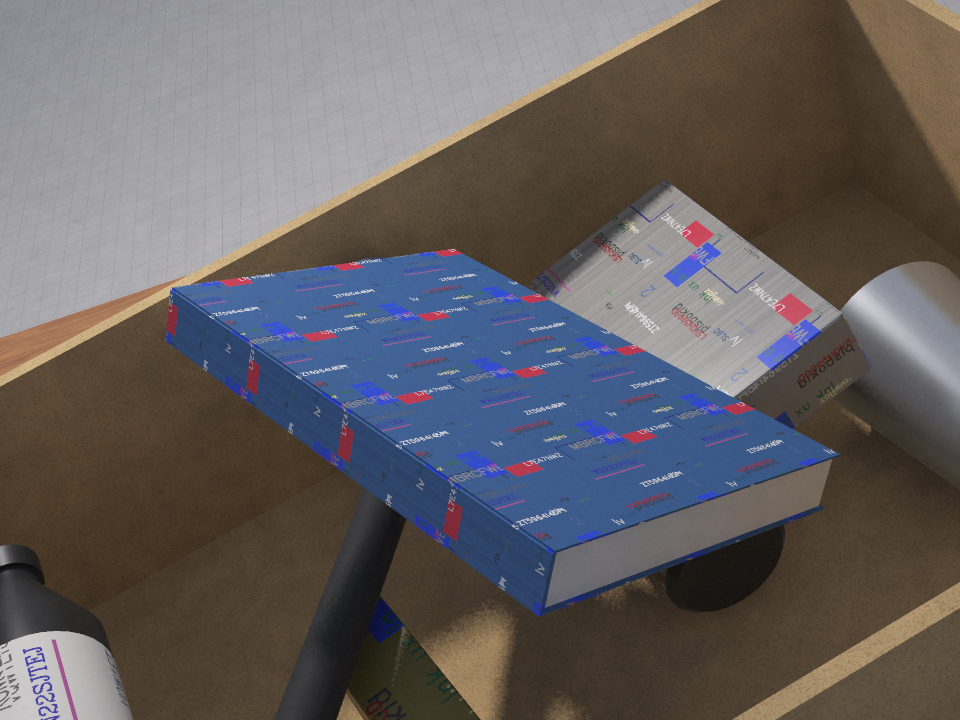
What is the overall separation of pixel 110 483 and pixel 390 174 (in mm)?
232

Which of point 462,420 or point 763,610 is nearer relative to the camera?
point 462,420

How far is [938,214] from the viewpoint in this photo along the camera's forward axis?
2.761 feet

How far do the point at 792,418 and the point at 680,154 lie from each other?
0.768 feet

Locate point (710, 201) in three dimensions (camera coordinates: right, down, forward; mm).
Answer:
(138, -95, 882)

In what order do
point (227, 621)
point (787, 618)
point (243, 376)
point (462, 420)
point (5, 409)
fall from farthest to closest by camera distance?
point (227, 621) > point (5, 409) > point (787, 618) > point (243, 376) > point (462, 420)

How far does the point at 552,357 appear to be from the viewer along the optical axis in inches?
25.46

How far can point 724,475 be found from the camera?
22.29 inches

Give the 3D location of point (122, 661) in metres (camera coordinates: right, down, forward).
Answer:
(-0.200, 0.169, 0.824)

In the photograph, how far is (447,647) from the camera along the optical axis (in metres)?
0.763

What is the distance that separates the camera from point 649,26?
278.9cm

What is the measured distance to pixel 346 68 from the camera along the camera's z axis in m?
3.021

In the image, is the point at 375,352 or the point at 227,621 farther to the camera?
the point at 227,621

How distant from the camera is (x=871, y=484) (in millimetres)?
754

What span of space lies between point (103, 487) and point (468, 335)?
273 mm

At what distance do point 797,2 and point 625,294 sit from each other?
0.697ft

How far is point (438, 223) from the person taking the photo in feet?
2.657
